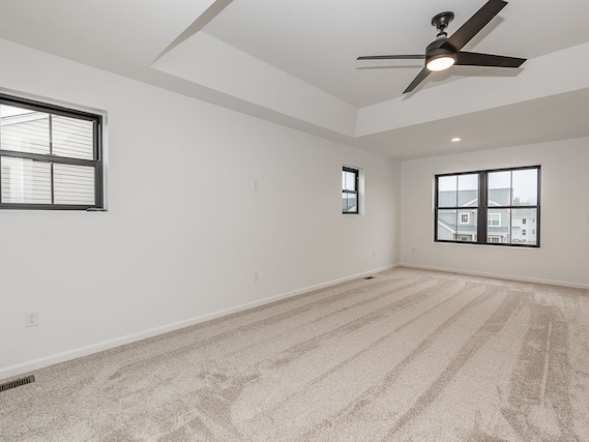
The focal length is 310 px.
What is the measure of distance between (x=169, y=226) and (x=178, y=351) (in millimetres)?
1247

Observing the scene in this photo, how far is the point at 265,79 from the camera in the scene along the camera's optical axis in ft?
11.6

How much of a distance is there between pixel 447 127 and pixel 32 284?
5.16 m

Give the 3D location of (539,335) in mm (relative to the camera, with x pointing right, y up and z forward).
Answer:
(2488, -1165, 3131)

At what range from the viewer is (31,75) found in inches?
95.7

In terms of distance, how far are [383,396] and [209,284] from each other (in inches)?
88.5

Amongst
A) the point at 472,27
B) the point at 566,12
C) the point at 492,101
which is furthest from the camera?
the point at 492,101

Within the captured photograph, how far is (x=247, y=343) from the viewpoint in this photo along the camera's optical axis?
2932mm

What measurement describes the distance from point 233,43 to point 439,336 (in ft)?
11.7

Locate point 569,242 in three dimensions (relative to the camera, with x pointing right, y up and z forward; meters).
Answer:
(4.68, -0.37, 5.25)

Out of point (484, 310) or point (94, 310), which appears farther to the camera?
point (484, 310)

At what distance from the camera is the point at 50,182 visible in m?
2.60

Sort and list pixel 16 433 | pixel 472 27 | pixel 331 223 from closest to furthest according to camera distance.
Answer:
pixel 16 433, pixel 472 27, pixel 331 223

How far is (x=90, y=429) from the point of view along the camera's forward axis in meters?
1.75

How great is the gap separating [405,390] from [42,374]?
2731 millimetres

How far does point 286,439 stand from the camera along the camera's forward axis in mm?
1675

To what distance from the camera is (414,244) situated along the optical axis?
7.14 meters

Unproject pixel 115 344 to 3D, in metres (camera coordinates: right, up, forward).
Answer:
(-1.67, -1.15, 2.85)

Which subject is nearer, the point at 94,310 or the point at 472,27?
the point at 472,27

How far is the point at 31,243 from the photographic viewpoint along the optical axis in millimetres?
2432

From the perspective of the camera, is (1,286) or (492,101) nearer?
(1,286)

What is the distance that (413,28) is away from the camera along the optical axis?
9.12ft

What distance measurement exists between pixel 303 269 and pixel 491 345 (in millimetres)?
2587
